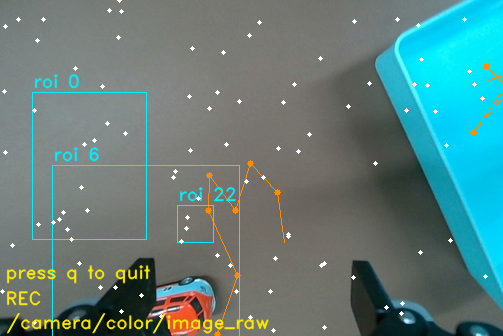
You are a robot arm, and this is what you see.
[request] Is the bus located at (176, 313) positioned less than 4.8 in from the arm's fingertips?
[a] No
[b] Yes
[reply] a
